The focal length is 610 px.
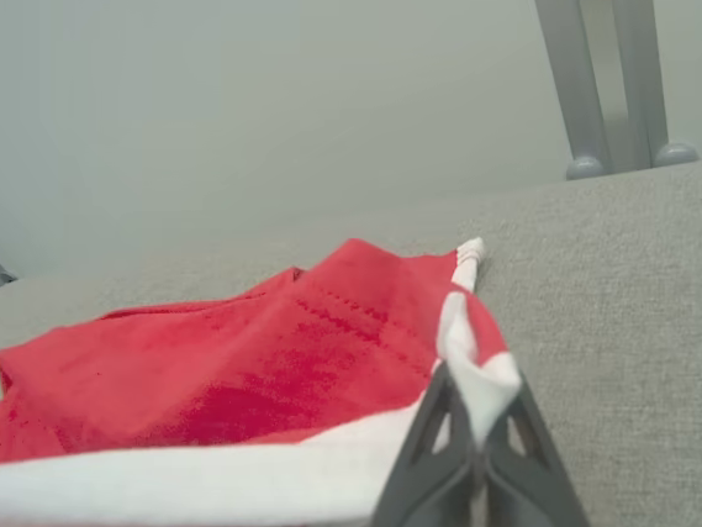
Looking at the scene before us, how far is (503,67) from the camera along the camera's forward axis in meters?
0.588

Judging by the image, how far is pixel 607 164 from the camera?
1.979 ft

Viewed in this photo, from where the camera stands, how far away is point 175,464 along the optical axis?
128 mm

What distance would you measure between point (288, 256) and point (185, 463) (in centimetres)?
25.0

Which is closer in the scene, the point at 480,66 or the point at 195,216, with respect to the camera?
the point at 480,66

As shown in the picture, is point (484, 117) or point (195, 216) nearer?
point (484, 117)

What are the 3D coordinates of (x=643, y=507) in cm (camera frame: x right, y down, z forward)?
(7.7, 6.5, 14.6)

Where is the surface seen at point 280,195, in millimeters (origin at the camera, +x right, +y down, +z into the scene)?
(-84, -82, 795)

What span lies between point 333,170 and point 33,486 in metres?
0.628

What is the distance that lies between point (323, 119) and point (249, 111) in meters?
0.091

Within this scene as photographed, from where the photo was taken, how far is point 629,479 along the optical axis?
0.505ft

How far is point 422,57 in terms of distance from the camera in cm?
61.6

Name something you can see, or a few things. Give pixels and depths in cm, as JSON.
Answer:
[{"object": "metal post", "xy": [638, 31], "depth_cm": 51.9}]

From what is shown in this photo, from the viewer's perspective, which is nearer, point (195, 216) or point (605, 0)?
point (605, 0)

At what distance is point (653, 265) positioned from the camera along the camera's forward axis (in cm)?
22.6

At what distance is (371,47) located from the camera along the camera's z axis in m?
0.631

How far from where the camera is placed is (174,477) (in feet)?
0.412

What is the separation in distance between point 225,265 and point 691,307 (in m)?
0.284
